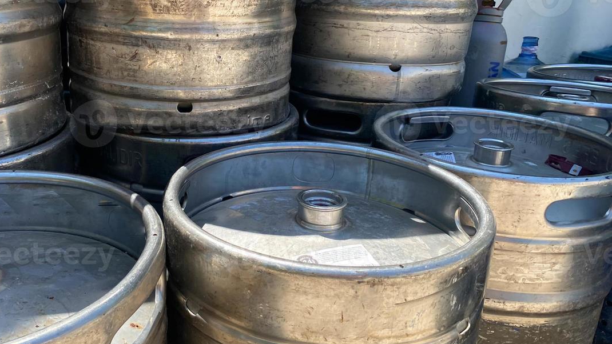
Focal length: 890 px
**Question:** What's the distance from my viewpoint to the stainless steel keg @ column 163, row 156? No need to be exact.
**Answer:** The camera sees the stainless steel keg @ column 163, row 156 at a depth of 1.4 m.

**Question:** Say how far the stainless steel keg @ column 163, row 156 is from the gas cylinder @ column 487, row 34. No need to be exact.
**Answer:** Straight-line distance, the stainless steel keg @ column 163, row 156 to the gas cylinder @ column 487, row 34: 0.9 m.

